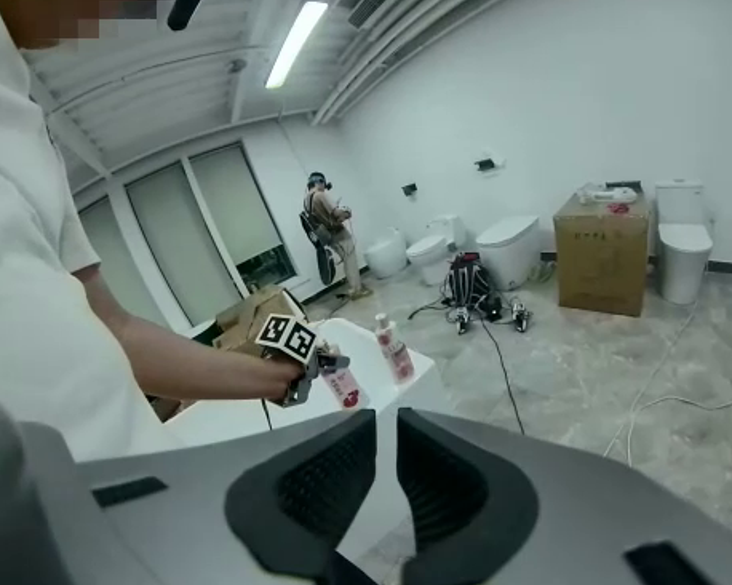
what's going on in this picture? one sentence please a person in a white top is reaching toward pink bottles on a white surface with a device strapped to their hand, while someone else stands at the back of a room with several toilets along the wall.
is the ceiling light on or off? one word on
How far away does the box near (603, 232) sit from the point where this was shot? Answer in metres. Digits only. 1.0
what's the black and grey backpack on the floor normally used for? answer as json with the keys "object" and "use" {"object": "backpack", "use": "carrying things on your back"}
